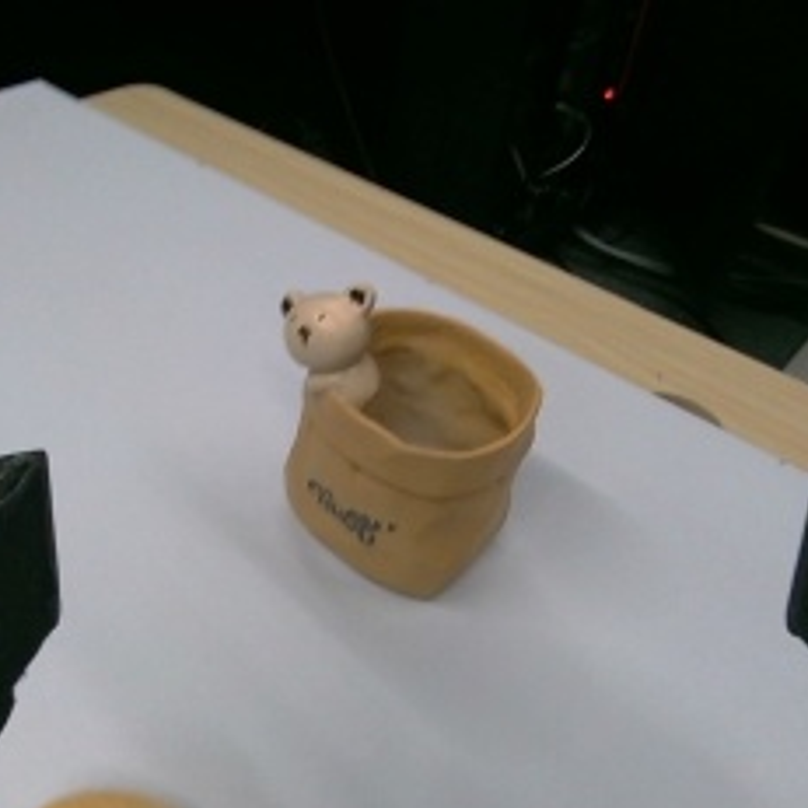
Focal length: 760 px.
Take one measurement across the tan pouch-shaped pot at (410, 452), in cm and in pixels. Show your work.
Actual size ≈ 9.4 cm
Opposite edges: (338, 554), (430, 313)
Size in the image = √((430 - 338)² + (554 - 313)²) = 258 px
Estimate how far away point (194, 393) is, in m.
0.353
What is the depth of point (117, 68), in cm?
126.2
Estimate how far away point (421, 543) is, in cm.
25.5
